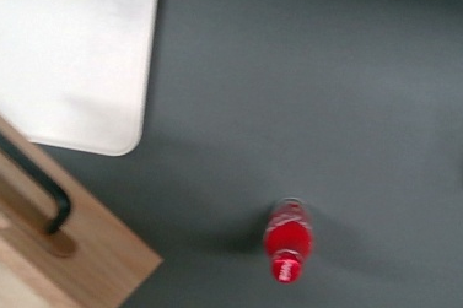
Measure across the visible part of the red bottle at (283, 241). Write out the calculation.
Physical size ≈ 5.2 cm
Edge pixels: (264, 241), (312, 241)
Size in the image = 312 - 264 = 48 px
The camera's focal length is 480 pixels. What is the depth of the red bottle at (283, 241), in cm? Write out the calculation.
Distance = focal length × physical size / size in the image = 480 × 5.2 / 48 = 52.0 cm
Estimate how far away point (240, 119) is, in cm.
61.3
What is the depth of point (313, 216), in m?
0.633
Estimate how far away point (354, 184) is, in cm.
62.5
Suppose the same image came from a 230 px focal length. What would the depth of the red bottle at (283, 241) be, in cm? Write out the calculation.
Distance = focal length × physical size / size in the image = 230 × 5.2 / 48 = 24.9 cm
